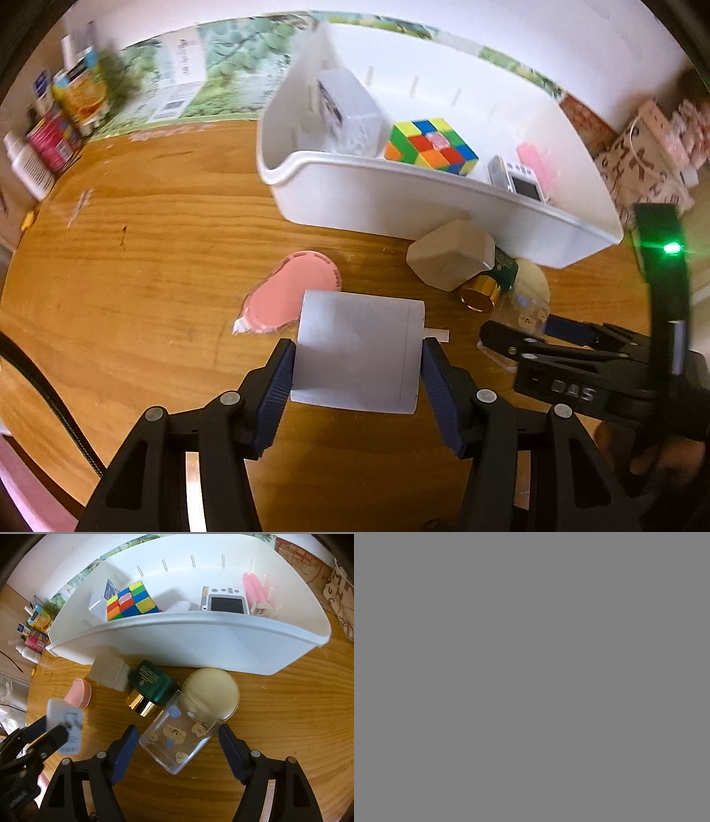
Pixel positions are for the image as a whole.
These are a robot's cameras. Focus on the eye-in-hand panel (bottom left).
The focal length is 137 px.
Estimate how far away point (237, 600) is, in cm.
12.3
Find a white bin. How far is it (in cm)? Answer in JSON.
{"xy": [199, 642], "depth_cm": 8.4}
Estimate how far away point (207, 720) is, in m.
0.11
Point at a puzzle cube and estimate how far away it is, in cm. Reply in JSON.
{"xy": [130, 600], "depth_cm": 12.2}
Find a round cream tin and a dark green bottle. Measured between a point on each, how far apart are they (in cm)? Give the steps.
Round cream tin: at (212, 693), depth ≈ 11.5 cm
Dark green bottle: at (152, 684), depth ≈ 10.9 cm
Difference across the image ≈ 5.0 cm
Depth difference = 11.5 - 10.9 = 0.6 cm
Distance = √(difference across the image² + depth difference²) = √(5.0² + 0.6²) = 5.0 cm
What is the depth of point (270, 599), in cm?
11.7
